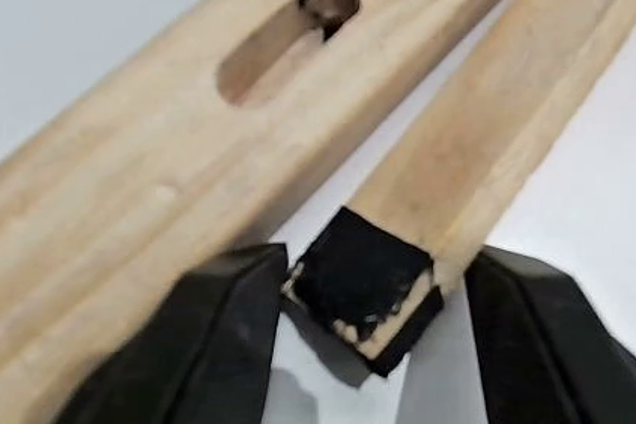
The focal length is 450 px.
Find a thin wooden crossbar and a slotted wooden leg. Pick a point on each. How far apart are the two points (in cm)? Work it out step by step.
Thin wooden crossbar: at (505, 115), depth ≈ 9.9 cm
Slotted wooden leg: at (176, 146), depth ≈ 9.2 cm
Difference in the image plane ≈ 6.9 cm
Depth difference = 9.9 − 9.2 = 0.7 cm
Straight-line distance = √(difference in the image plane² + depth difference²) = √(6.9² + 0.7²) = 6.9 cm
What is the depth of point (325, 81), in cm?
9.8
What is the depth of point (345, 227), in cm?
9.4
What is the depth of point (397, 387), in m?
0.097
